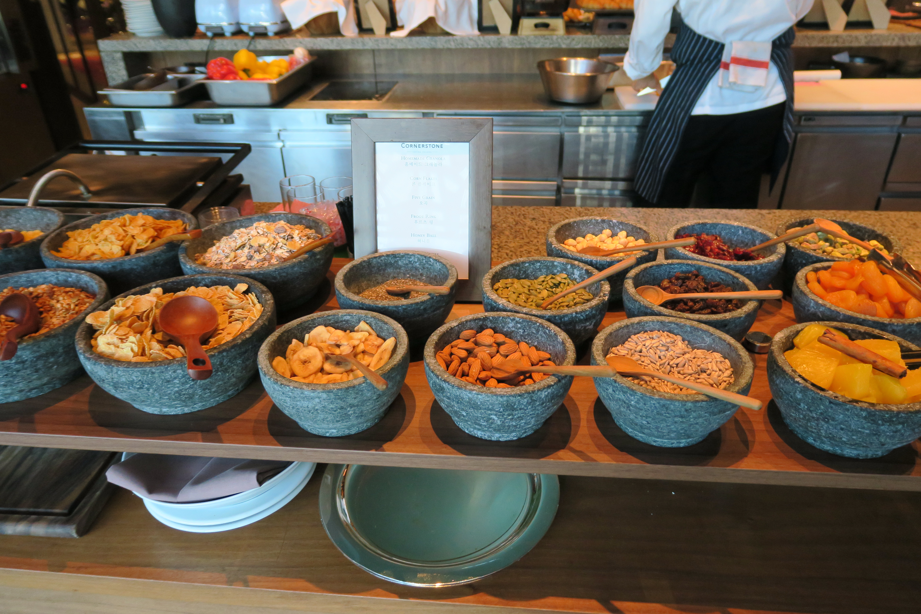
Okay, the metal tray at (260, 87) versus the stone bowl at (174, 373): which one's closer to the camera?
The stone bowl.
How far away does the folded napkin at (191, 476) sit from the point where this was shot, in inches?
38.8 inches.
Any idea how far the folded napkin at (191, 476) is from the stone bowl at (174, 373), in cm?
27.9 centimetres.
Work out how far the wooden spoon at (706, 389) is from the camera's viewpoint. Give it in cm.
68.4 centimetres.
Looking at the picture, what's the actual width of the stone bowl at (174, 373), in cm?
20.1 centimetres.
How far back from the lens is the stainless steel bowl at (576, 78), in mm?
2359 millimetres.
